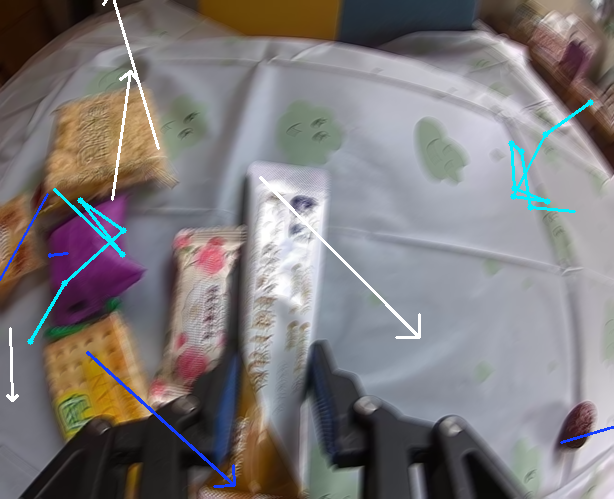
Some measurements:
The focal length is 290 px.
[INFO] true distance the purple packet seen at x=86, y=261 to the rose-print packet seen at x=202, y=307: 6cm
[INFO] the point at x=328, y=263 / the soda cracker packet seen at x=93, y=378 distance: 12cm
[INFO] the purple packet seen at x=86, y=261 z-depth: 10cm
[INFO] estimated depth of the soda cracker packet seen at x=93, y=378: 8cm
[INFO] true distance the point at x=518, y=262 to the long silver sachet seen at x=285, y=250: 16cm
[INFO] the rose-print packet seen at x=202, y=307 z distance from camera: 11cm
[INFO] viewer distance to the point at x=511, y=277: 15cm
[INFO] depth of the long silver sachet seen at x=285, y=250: 13cm
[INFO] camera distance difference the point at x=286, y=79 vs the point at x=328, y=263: 7cm
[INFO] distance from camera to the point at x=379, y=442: 6cm
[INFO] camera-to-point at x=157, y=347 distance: 11cm
